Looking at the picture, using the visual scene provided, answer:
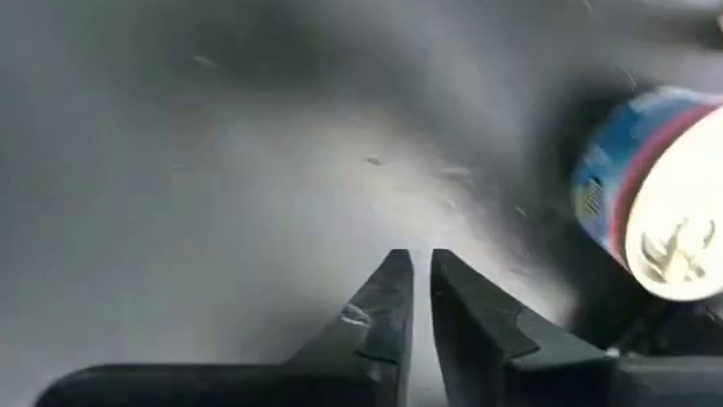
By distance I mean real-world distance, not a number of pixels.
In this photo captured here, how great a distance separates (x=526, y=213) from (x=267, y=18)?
0.460 ft

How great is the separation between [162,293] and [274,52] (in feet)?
0.362

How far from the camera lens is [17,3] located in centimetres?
14.0

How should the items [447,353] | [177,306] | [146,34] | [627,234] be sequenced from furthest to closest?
[177,306], [627,234], [146,34], [447,353]

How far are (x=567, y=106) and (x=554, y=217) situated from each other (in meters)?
0.054

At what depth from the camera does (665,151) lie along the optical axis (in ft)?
0.516

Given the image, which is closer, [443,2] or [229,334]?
[443,2]

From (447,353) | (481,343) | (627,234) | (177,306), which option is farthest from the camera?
(177,306)

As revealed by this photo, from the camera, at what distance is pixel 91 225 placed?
0.569 ft

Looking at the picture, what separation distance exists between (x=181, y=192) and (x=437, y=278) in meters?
0.120

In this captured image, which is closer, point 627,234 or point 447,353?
point 447,353

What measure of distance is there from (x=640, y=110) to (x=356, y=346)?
0.567 feet

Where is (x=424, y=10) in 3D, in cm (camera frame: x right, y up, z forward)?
(2.3, 7.1, 16.1)

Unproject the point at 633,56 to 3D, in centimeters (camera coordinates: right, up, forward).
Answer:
(11.8, 6.4, 18.2)

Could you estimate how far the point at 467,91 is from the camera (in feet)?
0.580

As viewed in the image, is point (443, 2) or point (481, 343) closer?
point (481, 343)

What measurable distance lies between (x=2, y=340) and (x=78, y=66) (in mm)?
120

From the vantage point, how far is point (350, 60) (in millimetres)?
164

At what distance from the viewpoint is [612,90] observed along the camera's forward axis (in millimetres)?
187

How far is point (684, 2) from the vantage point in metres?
0.176

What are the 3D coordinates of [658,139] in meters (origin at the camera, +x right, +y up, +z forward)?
(0.113, 0.024, 0.161)

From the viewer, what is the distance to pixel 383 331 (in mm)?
66

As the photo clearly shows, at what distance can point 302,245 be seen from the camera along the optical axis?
193mm
